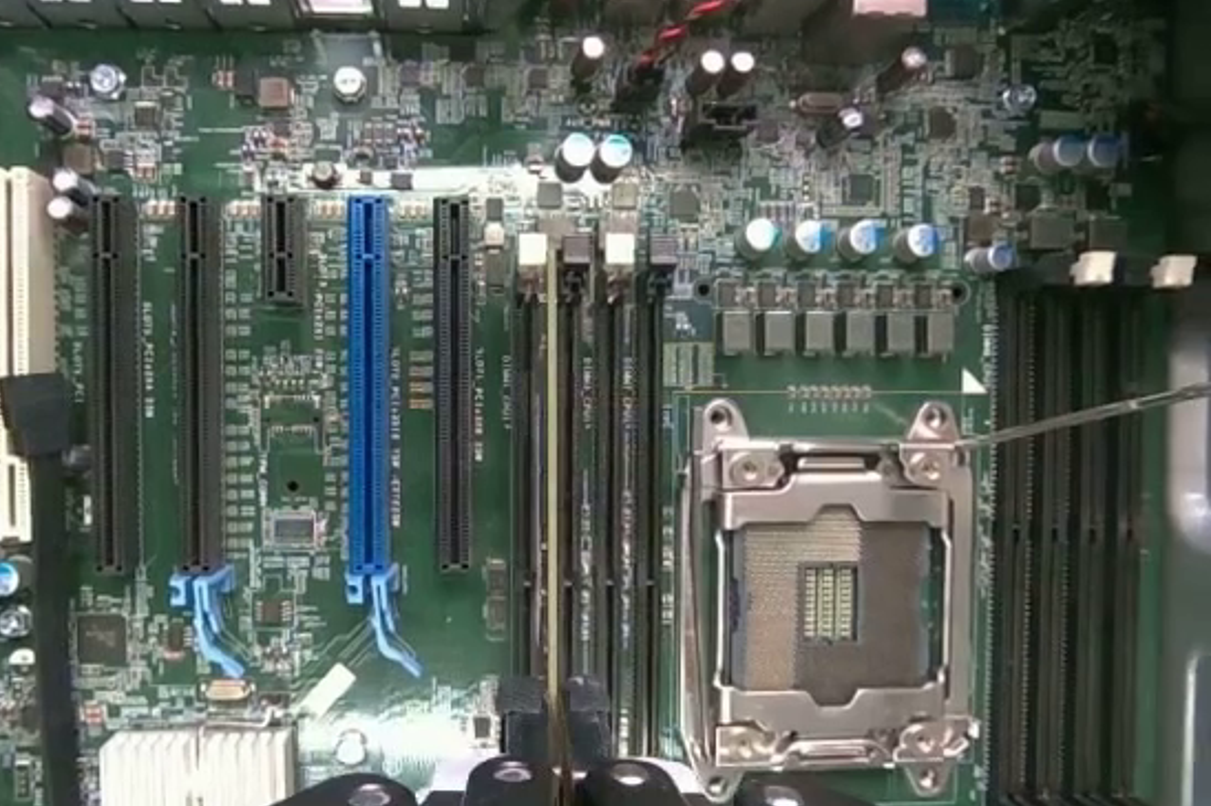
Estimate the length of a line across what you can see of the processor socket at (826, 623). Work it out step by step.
Actual span ≈ 8.3 cm
Edges: (825, 439), (828, 766)
Span in pixels = √((828 − 825)² + (766 − 439)²) = 327 px
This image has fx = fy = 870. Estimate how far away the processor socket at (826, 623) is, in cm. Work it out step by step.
Depth = focal length × actual span ÷ span in pixels = 870 × 8.3 ÷ 327 = 22.1 cm
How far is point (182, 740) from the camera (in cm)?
20.9
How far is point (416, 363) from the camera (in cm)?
21.7
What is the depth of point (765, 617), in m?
0.220
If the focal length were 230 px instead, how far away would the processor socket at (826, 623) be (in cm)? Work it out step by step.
Depth = focal length × actual span ÷ span in pixels = 230 × 8.3 ÷ 327 = 5.8 cm
